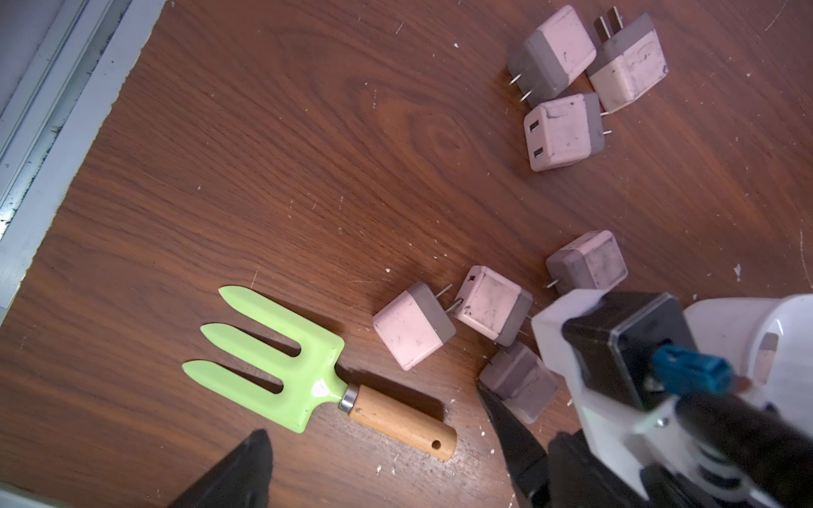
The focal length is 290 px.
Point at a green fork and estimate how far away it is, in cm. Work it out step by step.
Position in the image: (306, 373)
Edge pixels: (202, 325), (453, 453)
Apparent size = sqrt((453 - 202)^2 + (453 - 325)^2) = 282 px
Real size ≈ 19.1 cm
Depth = focal length * real size / apparent size = 290 * 19.1 / 282 = 19.6 cm
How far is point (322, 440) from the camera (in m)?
0.211
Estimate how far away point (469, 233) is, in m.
0.224
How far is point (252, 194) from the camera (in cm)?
19.3
